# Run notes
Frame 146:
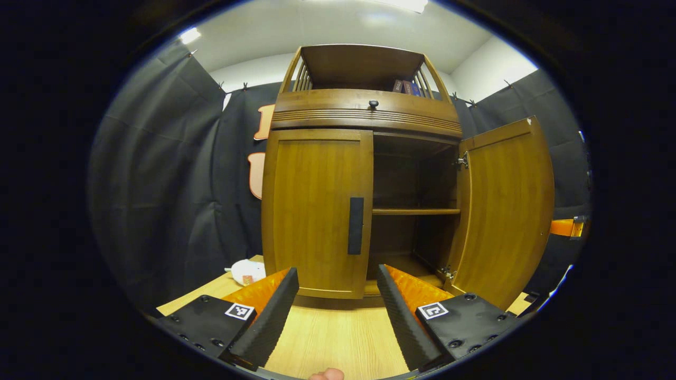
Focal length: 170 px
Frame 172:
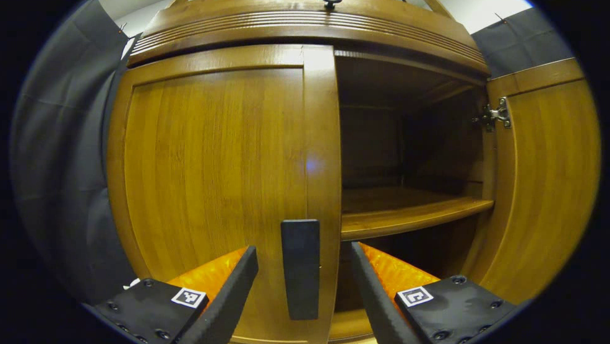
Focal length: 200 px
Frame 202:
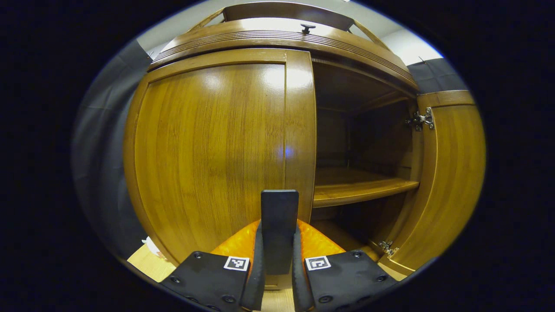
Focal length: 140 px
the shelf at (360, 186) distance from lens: 21.0 cm
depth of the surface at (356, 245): 31.8 cm
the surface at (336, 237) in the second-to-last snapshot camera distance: 19.9 cm
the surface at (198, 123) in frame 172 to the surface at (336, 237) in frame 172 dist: 19.6 cm
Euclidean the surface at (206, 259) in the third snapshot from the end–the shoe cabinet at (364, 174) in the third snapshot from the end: 107.2 cm
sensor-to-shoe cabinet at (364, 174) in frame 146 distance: 40.9 cm
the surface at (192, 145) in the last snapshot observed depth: 13.8 cm
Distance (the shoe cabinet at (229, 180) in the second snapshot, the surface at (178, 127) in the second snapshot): 8.6 cm
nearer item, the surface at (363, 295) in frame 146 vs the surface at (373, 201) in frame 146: the surface at (363, 295) in frame 146
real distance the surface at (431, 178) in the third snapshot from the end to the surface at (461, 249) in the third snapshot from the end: 35.5 cm
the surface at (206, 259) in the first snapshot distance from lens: 73.3 cm
